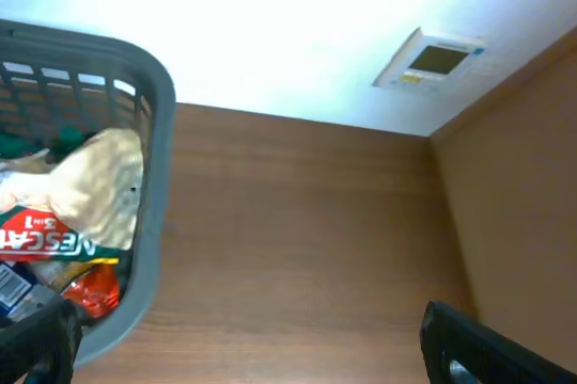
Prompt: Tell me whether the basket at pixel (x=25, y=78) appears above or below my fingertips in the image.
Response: Above.

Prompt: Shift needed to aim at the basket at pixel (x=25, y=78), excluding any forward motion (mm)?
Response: Left 251 millimetres; up 27 millimetres.

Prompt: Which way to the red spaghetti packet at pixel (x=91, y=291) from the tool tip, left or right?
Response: Left.

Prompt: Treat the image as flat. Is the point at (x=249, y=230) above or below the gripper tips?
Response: Above.

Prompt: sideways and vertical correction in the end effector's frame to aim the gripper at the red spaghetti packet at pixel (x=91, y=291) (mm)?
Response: Left 204 millimetres; down 227 millimetres.

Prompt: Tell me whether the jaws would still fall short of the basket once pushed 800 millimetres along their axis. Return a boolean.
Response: False

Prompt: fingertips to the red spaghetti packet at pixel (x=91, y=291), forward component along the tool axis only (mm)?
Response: 271 millimetres.

